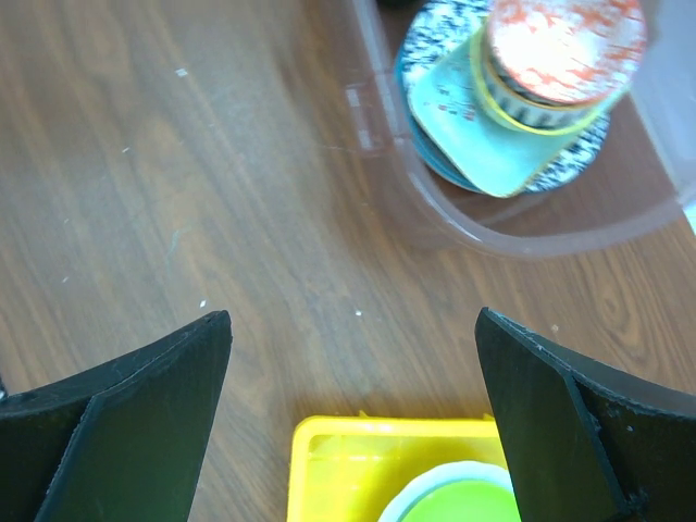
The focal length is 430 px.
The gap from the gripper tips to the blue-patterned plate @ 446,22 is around 372 millimetres.
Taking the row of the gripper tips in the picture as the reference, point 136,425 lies below it.
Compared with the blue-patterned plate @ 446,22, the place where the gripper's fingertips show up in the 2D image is lower.
